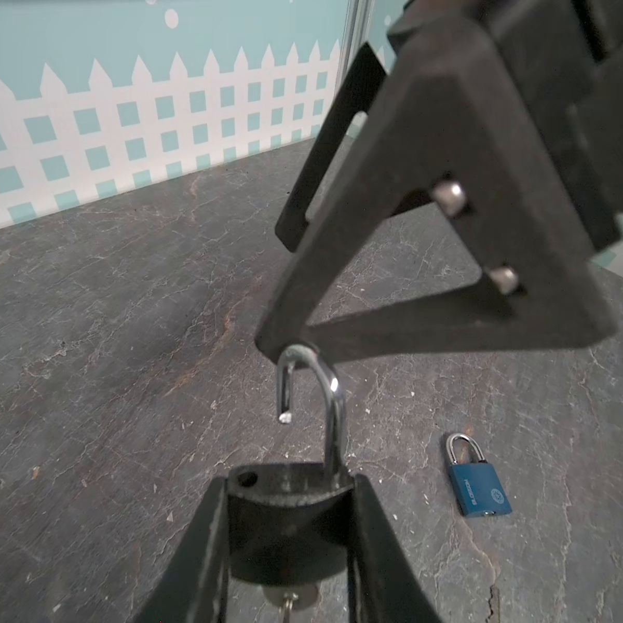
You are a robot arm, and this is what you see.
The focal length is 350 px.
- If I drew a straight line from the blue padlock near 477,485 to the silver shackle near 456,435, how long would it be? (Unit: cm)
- Approximately 4.1 cm.
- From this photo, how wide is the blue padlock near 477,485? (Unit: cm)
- 3.9 cm, roughly.
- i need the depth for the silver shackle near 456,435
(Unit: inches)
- Roughly 12.3 in.
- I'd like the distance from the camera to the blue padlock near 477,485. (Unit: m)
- The blue padlock near 477,485 sits about 0.279 m away.
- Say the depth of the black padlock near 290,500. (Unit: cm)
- It's 8.2 cm away.
